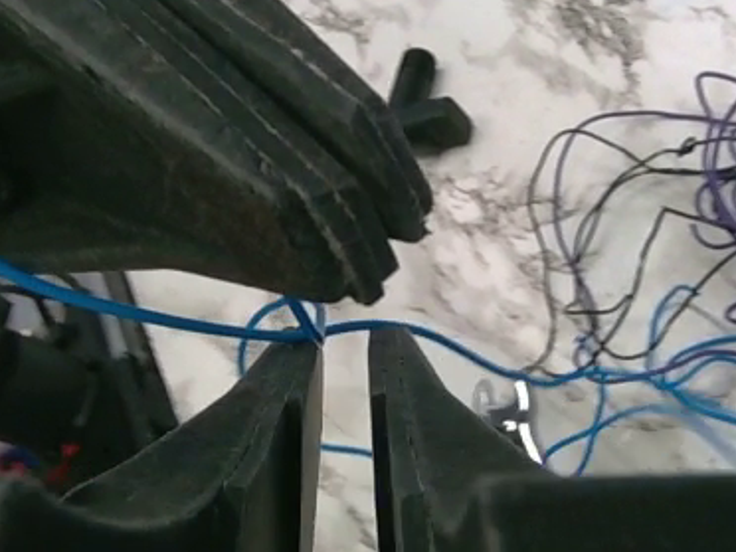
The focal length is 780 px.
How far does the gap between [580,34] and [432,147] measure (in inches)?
3.55

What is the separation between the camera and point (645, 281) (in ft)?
0.97

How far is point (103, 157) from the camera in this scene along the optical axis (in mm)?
82

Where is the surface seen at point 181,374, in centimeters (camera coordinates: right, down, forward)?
(-10.8, 5.7, 45.1)

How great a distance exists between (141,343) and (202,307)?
5.5cm

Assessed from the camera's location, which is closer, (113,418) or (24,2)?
(24,2)

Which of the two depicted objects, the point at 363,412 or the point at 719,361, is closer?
the point at 719,361

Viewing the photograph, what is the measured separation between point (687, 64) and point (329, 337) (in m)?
0.21

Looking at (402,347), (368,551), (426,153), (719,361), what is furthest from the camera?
(426,153)

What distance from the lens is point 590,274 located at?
31.3cm

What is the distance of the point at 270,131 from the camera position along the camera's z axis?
0.07m

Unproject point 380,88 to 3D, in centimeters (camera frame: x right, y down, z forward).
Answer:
(0.8, -11.0, 45.1)

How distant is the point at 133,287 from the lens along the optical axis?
525 mm

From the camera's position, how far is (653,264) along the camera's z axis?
0.30 meters

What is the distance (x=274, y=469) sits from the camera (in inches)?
3.34

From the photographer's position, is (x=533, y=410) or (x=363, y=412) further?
(x=363, y=412)

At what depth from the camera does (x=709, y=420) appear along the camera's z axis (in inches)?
10.27

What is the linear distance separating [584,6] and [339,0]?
0.656 ft

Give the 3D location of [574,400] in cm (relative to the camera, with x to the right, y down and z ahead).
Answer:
(7.8, 4.7, 29.4)

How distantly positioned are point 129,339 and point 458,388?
0.835 ft

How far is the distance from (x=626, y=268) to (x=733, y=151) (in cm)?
6.1

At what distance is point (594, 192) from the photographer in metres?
0.33

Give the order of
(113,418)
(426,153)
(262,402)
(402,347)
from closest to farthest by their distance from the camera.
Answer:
(262,402)
(402,347)
(426,153)
(113,418)
